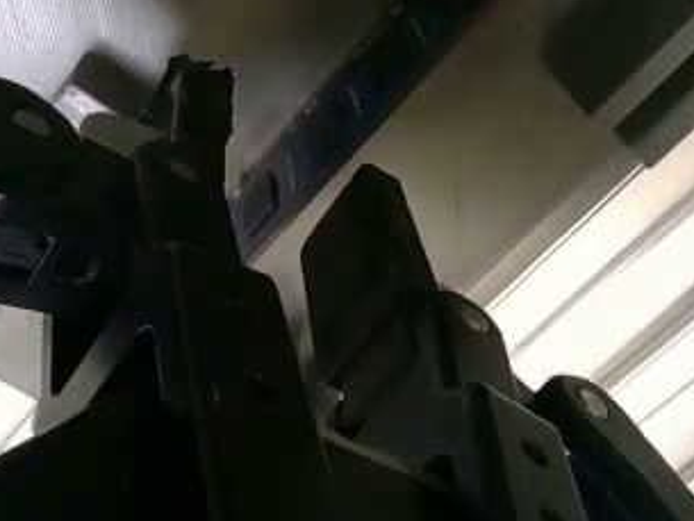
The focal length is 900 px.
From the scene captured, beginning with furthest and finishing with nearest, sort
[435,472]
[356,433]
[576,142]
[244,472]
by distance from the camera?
[576,142]
[356,433]
[435,472]
[244,472]

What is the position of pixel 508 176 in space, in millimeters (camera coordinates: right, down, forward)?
(30, -16, 173)

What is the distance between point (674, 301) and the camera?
0.205m

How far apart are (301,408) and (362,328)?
43 mm

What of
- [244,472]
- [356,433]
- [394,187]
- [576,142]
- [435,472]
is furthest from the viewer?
[576,142]

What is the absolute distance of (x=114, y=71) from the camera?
153mm

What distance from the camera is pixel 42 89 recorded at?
0.153 meters

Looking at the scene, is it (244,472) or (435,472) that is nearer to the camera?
(244,472)

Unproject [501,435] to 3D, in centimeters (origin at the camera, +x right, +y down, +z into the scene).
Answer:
(1.5, 1.7, 9.3)

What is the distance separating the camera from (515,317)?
0.203m

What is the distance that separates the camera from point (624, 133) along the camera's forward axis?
0.490 ft

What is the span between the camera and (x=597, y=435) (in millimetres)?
111

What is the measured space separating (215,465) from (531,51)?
0.368 feet

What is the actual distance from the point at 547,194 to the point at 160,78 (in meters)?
0.076

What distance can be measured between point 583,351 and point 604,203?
38mm

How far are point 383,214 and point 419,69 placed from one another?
0.023 meters

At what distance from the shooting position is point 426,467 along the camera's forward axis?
0.332ft

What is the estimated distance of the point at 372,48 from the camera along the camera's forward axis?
150mm

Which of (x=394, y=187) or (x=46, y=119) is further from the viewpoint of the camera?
(x=394, y=187)

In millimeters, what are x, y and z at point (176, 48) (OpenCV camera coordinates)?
(-30, -37, 152)

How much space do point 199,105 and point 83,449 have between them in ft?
0.220

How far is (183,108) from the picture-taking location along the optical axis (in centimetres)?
12.9
